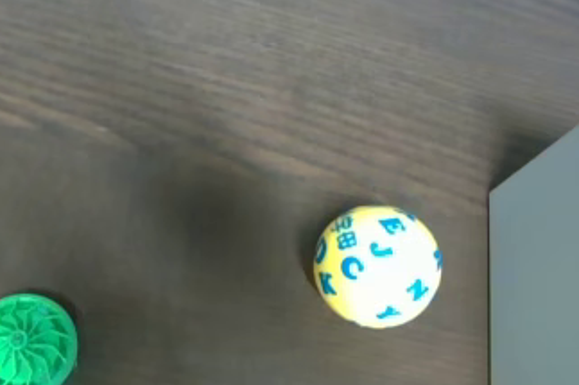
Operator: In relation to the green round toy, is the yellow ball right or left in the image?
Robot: right
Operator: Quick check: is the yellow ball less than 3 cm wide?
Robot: no
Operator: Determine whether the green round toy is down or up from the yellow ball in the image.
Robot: down
